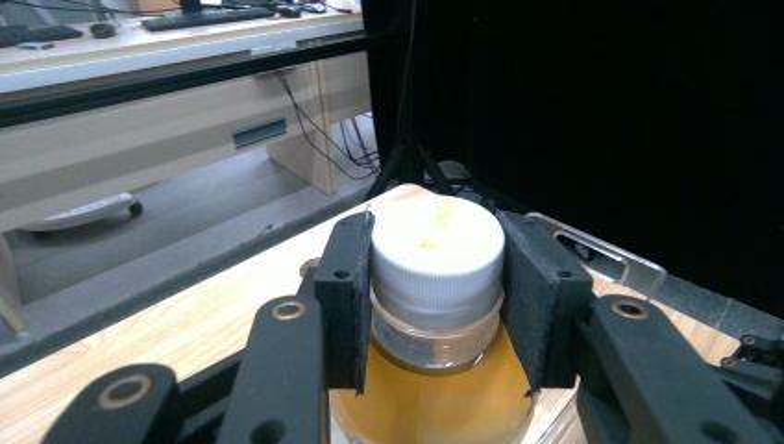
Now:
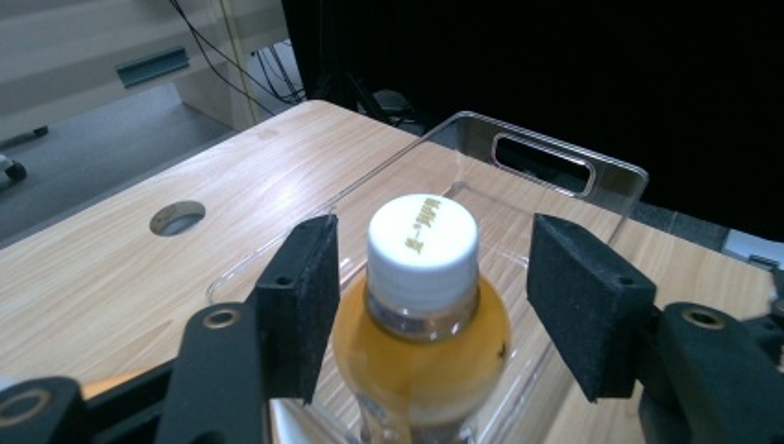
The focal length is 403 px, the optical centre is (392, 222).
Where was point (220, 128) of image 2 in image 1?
[300, 183]
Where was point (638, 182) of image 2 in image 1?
[660, 276]
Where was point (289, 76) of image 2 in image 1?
[364, 142]
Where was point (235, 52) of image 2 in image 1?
[324, 122]
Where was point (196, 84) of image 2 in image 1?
[286, 144]
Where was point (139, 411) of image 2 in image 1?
on the gripper
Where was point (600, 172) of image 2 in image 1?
[633, 267]
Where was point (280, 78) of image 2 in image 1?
[356, 143]
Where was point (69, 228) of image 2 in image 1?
[245, 269]
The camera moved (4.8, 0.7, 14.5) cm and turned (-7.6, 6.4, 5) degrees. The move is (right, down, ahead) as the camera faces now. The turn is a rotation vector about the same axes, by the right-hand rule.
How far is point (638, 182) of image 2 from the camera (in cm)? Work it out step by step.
Match in image 1: (660, 276)
Lens distortion: small
With the camera's turn undone = (660, 276) rotated by (7.6, -6.4, -5) degrees = (599, 201)
Shift in x = 599 - 638 = -39 px
Pixels from centre = 599 - 392 = 207 px
Depth = (focal length * move right - pixels from centre * move ahead) / shift = (403 * 4.8 - 207 * 14.5) / (-39) = (1934.4 - 3001.5) / (-39) = -1067.1 / (-39) = 27.4 cm
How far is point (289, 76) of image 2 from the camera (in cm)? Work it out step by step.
Match in image 1: (364, 142)
Lens distortion: small
With the camera's turn undone = (364, 142) rotated by (7.6, -6.4, -5) degrees = (307, 88)
Shift in x = 307 - 289 = 18 px
Pixels from centre = 307 - 392 = -85 px
Depth = (focal length * move right - pixels from centre * move ahead) / shift = (403 * 4.8 - (-85) * 14.5) / 18 = (1934.4 - (-1232.5)) / 18 = 3166.9 / 18 = 175.9 cm
